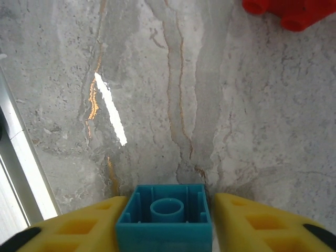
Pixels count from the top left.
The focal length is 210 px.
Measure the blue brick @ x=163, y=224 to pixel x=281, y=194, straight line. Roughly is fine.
6cm

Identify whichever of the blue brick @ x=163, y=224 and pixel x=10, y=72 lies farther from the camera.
pixel x=10, y=72

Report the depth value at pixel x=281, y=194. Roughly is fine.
9cm

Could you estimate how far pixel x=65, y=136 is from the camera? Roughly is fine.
10cm

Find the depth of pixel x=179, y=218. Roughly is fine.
8cm

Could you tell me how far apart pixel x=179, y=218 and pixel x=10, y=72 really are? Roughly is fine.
10cm

